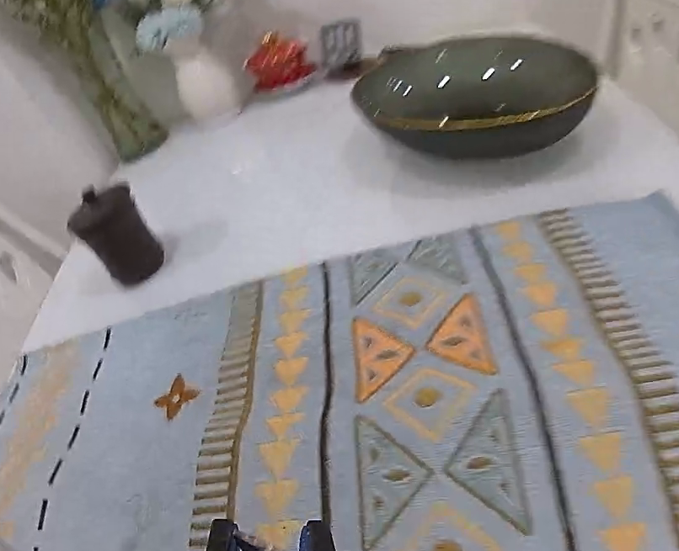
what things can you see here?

patterned cloth, dark green oval bowl, dark lidded pot, white vase with flowers, tall green vase, red ornament

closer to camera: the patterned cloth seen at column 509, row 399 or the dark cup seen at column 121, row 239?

patterned cloth

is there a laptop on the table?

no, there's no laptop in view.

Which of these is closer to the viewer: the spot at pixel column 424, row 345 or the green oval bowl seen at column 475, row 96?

spot at pixel column 424, row 345

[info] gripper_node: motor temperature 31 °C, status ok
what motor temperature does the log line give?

the log gives a motor temperature of 31 °C.

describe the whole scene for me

a white table is partly covered by a light blue cloth with triangles, diamonds and stripes. a glossy dark green oval bowl and a small dark lidded container sit on the bare part of the table. vases and a red ornament stand near the wall at the back.

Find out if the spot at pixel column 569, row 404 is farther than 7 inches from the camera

yep

